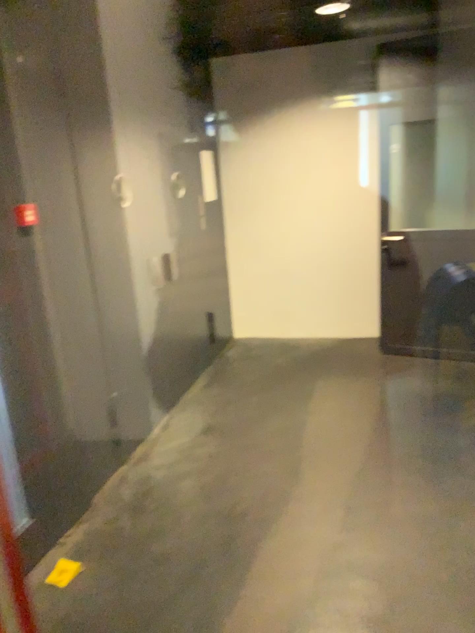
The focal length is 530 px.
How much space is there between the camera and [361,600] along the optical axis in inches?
78.5

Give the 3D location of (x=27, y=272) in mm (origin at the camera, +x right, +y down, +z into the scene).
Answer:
(-902, -162, 2295)

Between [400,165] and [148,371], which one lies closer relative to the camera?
[148,371]

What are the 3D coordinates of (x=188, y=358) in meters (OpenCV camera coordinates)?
(-0.39, 0.39, 4.25)

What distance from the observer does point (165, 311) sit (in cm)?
390

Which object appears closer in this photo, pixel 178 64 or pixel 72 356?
pixel 72 356

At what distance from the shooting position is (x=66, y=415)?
268 centimetres

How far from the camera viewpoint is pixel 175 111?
4195 mm

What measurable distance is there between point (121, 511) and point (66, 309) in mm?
1062

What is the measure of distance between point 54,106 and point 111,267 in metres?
0.92

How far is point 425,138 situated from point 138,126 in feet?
7.65

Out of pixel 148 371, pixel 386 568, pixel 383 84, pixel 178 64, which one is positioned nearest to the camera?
pixel 386 568

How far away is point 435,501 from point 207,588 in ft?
3.79

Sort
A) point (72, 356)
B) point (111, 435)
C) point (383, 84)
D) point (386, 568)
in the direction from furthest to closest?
point (383, 84) > point (111, 435) > point (72, 356) > point (386, 568)

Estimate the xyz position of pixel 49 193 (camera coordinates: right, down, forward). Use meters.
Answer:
(-0.89, -0.56, 2.54)

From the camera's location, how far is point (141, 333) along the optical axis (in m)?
3.43

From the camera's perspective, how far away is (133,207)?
341 cm

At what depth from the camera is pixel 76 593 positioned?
2.17 metres

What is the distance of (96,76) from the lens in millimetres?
2959

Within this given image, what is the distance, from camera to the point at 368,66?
170 inches

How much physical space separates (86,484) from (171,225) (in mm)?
2092

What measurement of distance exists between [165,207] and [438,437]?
245 centimetres

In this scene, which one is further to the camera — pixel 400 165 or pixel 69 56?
pixel 400 165
